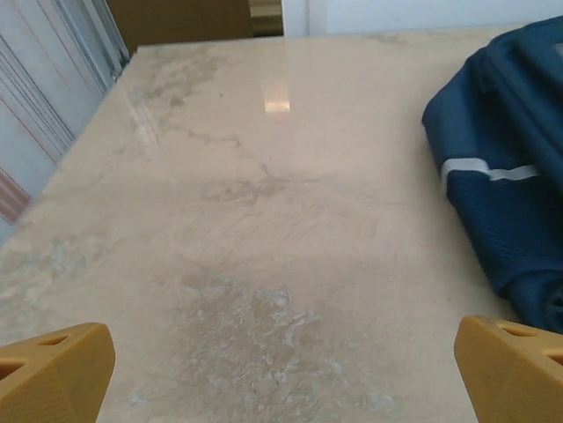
depth from camera for the point at <359, 256>
Answer in centimeters. Digits only.
=> 22.4
Give me the range from the camera to the point at <383, 260>. Answer in centimeters. Digits only.
=> 22.0
How far is the point at <308, 116> from where the picture was taken in centimeters? Digits only.
=> 32.1
What distance separates the point at <383, 260> from the point at <359, 256> in centimeters? Digits only.
=> 1.5
